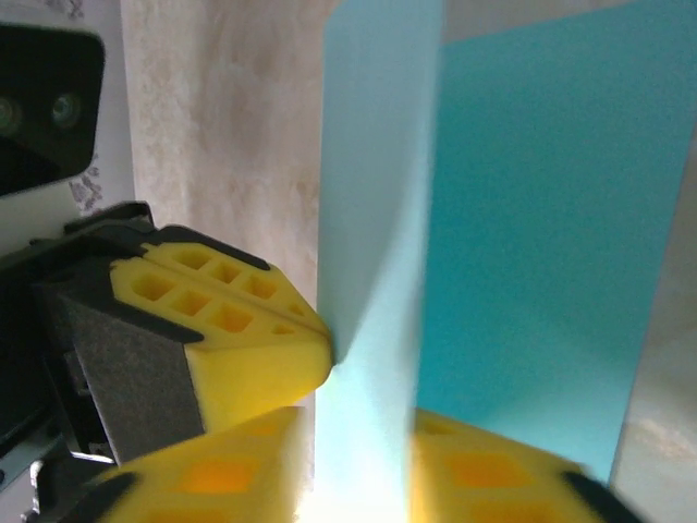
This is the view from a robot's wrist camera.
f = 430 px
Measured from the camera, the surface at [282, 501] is 7.1 centimetres away.
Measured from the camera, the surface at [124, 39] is 52.8 centimetres away.
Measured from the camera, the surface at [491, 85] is 11.9 centimetres away.
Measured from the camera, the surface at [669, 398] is 9.4 centimetres away.
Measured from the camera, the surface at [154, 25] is 40.5 centimetres away.
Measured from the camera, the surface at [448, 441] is 7.3 centimetres away.
